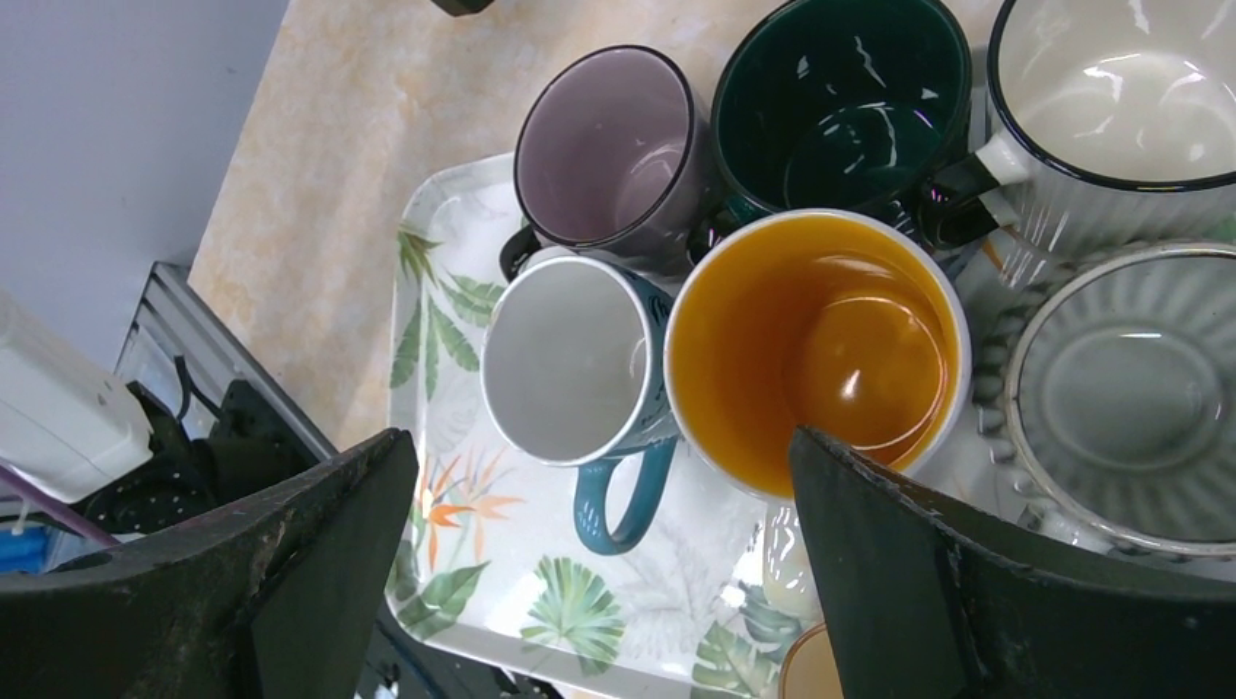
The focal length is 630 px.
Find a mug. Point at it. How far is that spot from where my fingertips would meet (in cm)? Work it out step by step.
Where the fingertips would meet: at (601, 440), depth: about 14.9 cm
Mug: at (573, 377), depth: about 27.6 cm
Ahead = object depth - fingertip depth = 27.6 - 14.9 = 12.7 cm
Right of the fingertips: about -1.6 cm
Down from the fingertips: about -1.0 cm
Total distance = sqrt(ahead^2 + right^2 + down^2) = sqrt(12.7^2 + (-1.6)^2 + (-1.0)^2) = 12.8 cm
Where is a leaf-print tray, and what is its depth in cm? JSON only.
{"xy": [650, 622], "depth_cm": 33.1}
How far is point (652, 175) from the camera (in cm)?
33.7
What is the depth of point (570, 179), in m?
0.304
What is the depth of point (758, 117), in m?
0.259
